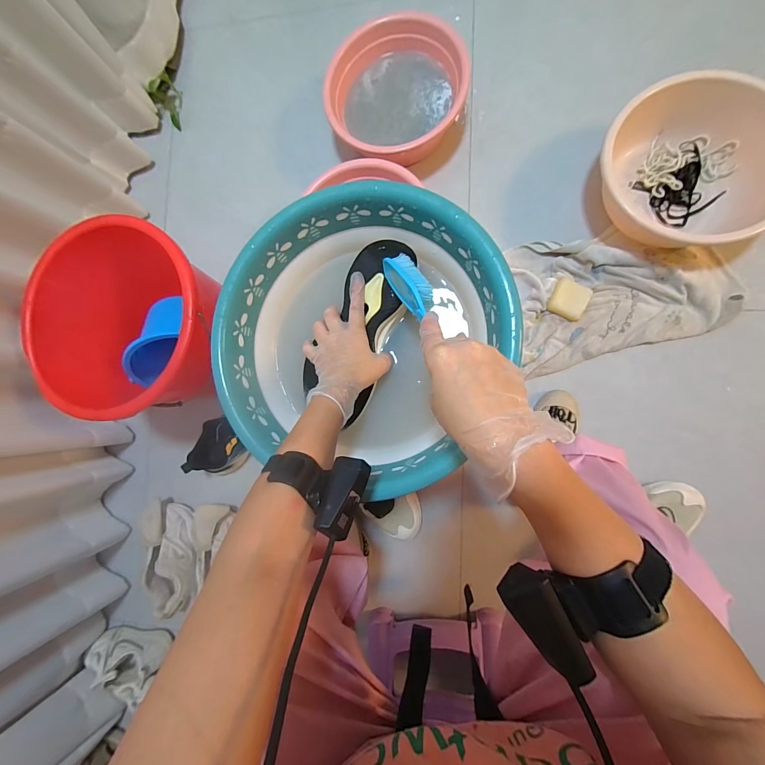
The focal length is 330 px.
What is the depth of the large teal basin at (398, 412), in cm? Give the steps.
Opposite edges: (367, 179), (367, 502)
Real span ~ 42.8 cm
Span in pixels = 502 - 179 = 323 px
Distance from the camera = focal length * real span / span in pixels = 330 * 42.8 / 323 = 43.7 cm
